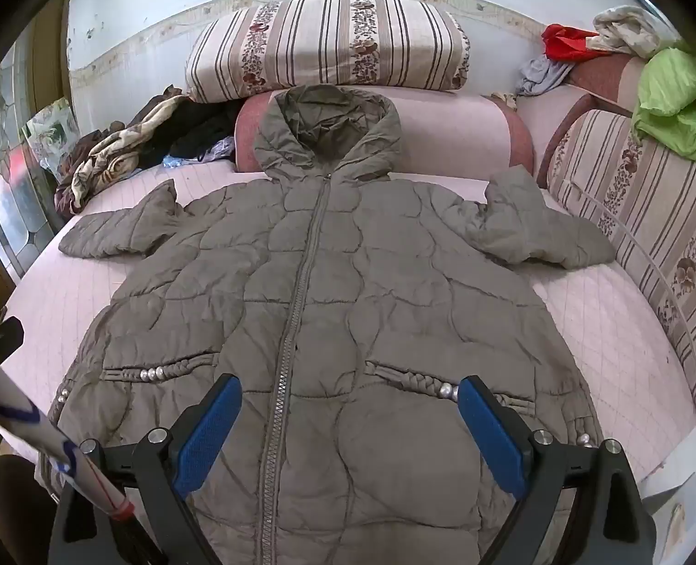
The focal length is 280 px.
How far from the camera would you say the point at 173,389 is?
18.2 centimetres

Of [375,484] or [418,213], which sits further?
[418,213]

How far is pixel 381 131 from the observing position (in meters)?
0.484

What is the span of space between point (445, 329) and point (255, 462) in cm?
18.2

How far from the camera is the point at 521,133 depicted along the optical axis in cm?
59.5

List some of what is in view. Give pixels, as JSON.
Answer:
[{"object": "pink bed", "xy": [607, 329]}]

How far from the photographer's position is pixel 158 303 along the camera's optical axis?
0.256m

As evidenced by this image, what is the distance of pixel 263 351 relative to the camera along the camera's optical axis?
217 millimetres

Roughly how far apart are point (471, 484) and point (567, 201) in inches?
28.64

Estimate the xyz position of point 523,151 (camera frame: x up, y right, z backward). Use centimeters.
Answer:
(36.7, 47.6, -60.2)

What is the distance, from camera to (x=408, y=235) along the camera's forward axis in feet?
1.212

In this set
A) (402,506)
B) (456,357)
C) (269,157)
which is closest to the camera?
(402,506)

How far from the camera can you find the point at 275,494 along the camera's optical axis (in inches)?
5.34

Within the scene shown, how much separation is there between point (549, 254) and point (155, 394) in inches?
18.44

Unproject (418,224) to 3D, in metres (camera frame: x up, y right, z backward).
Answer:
(0.085, 0.101, -0.392)

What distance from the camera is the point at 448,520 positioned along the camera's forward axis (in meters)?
0.114

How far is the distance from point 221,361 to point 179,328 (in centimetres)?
6.3
